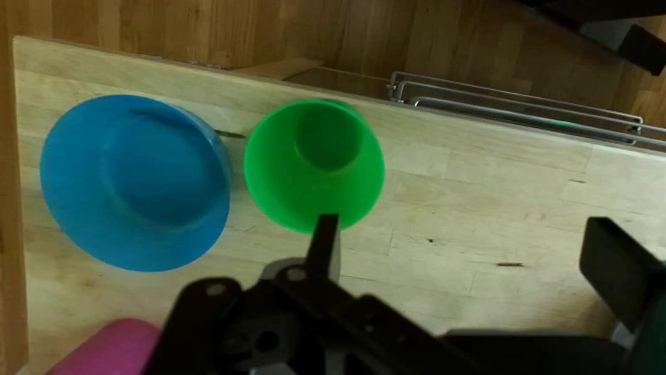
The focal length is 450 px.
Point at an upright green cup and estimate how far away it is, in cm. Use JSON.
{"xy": [313, 161], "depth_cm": 32.8}
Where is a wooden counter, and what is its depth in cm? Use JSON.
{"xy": [500, 167], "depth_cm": 33.2}
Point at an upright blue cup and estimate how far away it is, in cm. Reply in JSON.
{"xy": [134, 184], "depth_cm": 33.3}
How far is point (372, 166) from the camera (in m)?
0.267
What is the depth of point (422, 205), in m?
0.340
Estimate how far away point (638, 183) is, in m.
0.336
